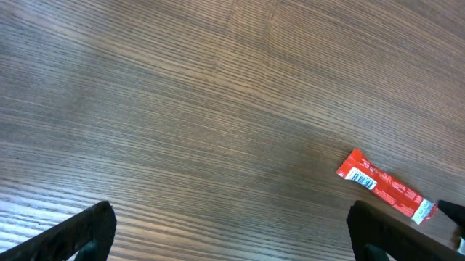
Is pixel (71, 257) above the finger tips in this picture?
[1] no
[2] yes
1

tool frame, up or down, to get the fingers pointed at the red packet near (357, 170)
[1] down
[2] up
1

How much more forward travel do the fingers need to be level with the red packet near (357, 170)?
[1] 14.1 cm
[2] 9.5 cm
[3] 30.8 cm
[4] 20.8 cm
1

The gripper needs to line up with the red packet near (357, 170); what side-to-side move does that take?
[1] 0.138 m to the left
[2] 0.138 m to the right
2

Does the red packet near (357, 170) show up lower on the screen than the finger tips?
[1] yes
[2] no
2

